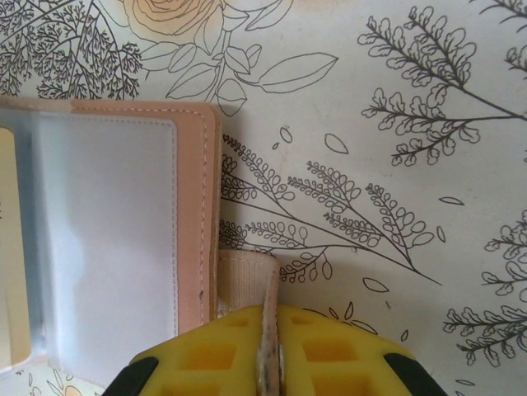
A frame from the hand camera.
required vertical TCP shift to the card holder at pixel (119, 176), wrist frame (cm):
3.6 up
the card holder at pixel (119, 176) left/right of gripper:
left
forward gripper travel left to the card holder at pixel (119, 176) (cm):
2.3
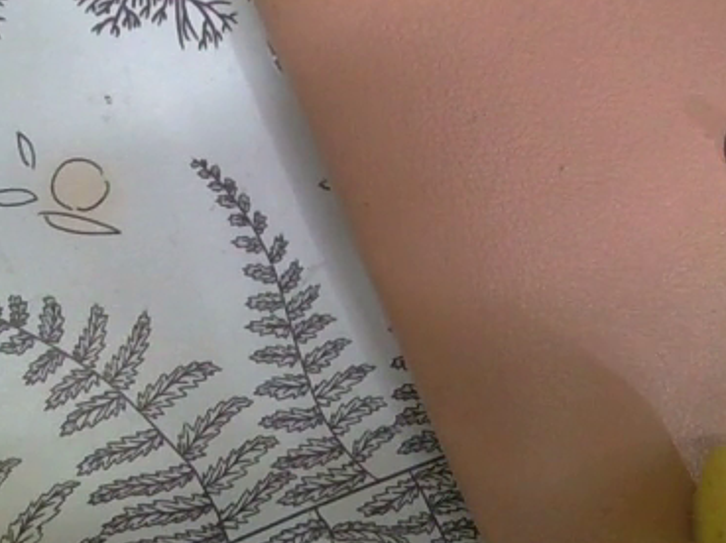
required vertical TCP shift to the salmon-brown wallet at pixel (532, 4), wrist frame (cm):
5.4 up
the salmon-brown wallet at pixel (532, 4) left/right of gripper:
right
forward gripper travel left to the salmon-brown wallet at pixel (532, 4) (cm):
2.4
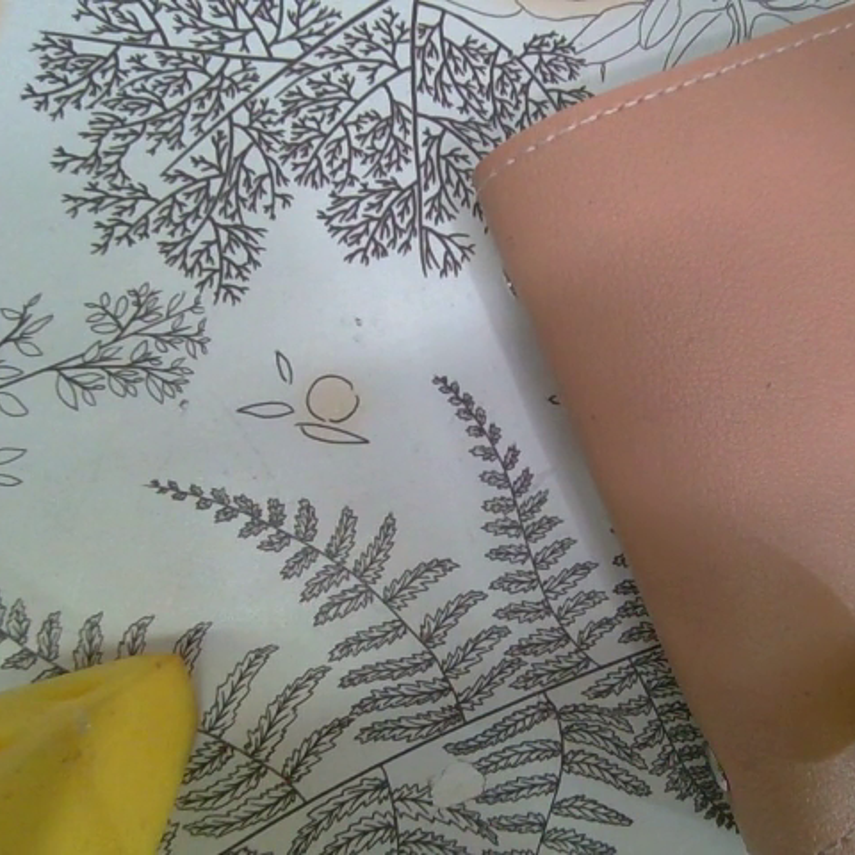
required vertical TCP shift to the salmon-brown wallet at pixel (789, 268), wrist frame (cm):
5.1 up
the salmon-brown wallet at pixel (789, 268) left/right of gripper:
right
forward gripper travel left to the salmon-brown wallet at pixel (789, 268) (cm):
2.4
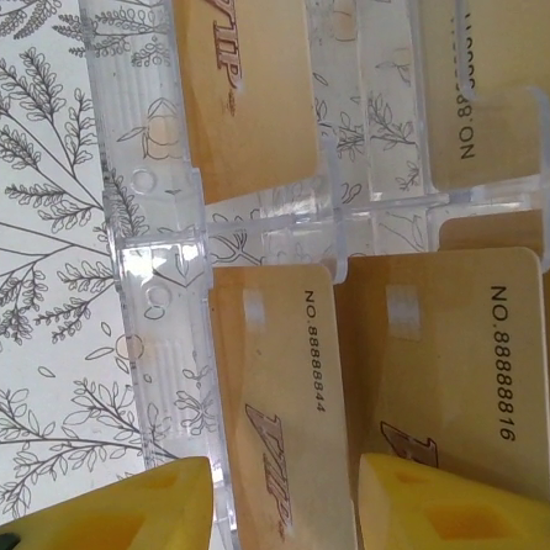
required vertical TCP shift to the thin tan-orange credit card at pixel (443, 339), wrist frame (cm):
3.0 up
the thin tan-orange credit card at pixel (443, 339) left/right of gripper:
right
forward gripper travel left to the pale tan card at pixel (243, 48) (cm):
4.7
